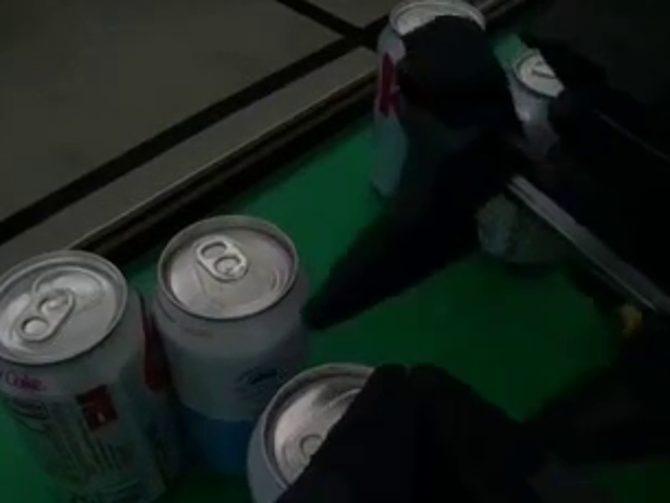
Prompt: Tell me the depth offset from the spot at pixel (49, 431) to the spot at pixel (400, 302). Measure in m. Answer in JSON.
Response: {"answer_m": 0.156}

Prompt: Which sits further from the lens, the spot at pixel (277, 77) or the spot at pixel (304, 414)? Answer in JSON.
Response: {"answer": "spot at pixel (277, 77)"}

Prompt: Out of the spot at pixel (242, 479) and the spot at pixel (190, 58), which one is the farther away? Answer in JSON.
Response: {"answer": "spot at pixel (190, 58)"}

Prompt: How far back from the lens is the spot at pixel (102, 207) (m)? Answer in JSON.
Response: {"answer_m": 1.808}

